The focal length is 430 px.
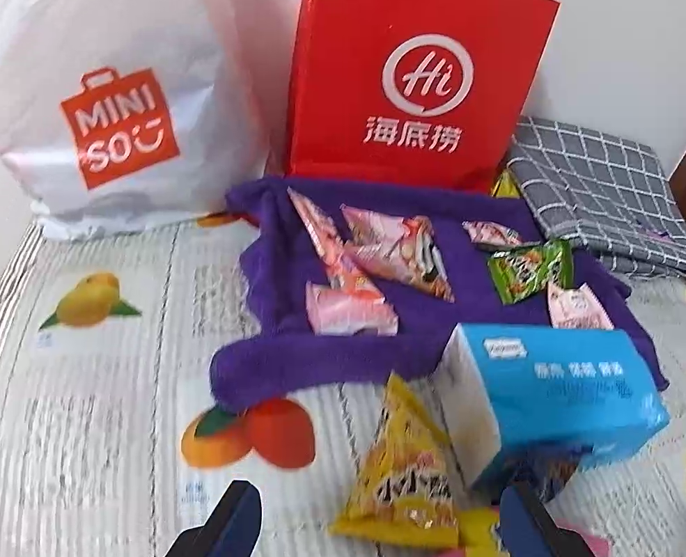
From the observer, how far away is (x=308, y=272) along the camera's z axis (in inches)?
13.86

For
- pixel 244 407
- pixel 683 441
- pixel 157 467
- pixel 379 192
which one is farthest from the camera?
pixel 379 192

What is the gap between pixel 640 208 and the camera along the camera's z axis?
0.51m

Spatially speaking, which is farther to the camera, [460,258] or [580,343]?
[460,258]

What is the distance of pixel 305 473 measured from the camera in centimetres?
22.7

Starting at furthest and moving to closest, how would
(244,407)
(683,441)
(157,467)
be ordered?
(683,441)
(244,407)
(157,467)

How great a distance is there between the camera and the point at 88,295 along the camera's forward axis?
1.014ft

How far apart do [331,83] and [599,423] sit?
1.116 feet

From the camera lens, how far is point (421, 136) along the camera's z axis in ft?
1.34

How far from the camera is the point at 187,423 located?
0.792 ft

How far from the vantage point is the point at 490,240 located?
399 millimetres

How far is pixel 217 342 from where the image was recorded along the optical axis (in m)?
0.29

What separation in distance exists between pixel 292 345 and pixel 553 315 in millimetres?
235

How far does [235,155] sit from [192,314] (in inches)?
6.05

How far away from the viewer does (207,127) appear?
0.33 m

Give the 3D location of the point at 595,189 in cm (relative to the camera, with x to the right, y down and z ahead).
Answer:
(32.8, -13.7, 49.4)

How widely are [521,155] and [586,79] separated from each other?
0.621 feet

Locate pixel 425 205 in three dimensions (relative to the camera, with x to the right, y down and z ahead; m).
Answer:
(0.084, -0.078, 0.436)

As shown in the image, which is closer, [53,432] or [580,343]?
[53,432]

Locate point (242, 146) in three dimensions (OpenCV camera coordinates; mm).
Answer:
(-93, -125, 376)

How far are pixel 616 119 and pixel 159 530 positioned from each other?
74.1 cm

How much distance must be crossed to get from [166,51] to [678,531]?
529mm
